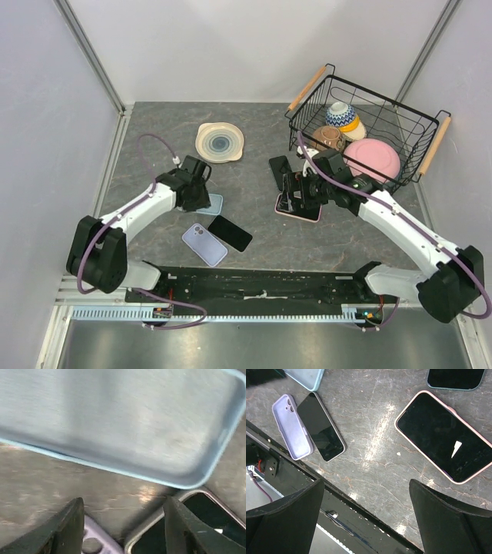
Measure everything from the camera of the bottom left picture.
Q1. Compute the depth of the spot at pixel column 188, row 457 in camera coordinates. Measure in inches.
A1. Roughly 7.7 inches.

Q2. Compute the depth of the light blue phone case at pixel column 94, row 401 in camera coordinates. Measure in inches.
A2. Roughly 6.9 inches.

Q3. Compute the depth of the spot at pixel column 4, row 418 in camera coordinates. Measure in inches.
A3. Roughly 6.8 inches.

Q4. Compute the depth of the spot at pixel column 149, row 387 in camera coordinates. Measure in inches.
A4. Roughly 6.9 inches.

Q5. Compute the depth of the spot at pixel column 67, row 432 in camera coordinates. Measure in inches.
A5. Roughly 7.1 inches.

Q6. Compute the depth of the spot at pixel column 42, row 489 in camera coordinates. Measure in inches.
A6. Roughly 7.7 inches.

